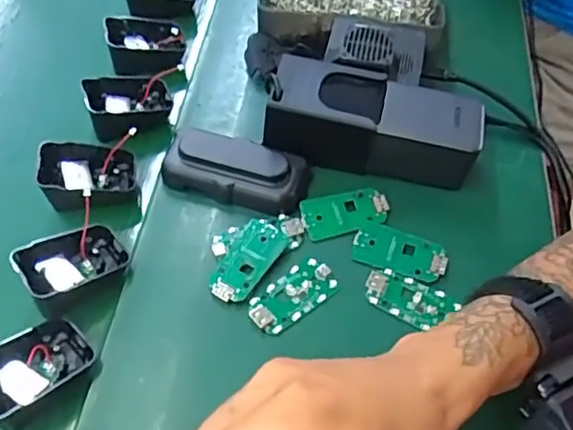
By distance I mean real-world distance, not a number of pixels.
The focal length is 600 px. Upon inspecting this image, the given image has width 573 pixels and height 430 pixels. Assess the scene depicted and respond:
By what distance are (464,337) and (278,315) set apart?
0.129m

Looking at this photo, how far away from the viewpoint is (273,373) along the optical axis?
0.871ft

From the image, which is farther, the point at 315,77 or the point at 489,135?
the point at 489,135

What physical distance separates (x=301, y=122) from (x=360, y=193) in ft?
0.225

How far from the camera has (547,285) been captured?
333 mm

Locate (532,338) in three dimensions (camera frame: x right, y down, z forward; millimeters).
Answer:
(126, 64, 312)

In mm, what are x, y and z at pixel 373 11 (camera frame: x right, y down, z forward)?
(76, -179, 529)

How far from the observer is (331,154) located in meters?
0.456

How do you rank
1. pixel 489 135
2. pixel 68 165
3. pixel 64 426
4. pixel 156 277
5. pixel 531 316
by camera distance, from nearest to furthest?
1. pixel 531 316
2. pixel 64 426
3. pixel 156 277
4. pixel 68 165
5. pixel 489 135

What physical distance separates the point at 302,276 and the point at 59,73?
0.376m

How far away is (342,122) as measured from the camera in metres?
0.427

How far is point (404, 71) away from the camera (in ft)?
1.542

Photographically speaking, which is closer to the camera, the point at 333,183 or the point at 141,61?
the point at 333,183

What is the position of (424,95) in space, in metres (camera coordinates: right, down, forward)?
(0.102, -0.088, 0.444)

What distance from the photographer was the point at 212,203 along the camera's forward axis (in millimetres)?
443

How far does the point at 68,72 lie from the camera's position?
0.636 m

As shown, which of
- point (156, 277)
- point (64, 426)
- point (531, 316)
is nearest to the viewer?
point (531, 316)

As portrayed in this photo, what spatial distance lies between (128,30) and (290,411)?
410 millimetres

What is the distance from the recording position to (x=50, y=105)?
55.4 centimetres

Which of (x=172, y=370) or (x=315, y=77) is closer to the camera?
(x=172, y=370)

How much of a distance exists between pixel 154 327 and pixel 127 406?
0.167 ft

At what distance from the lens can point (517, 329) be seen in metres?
0.312

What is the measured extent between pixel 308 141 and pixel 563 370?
0.229 metres
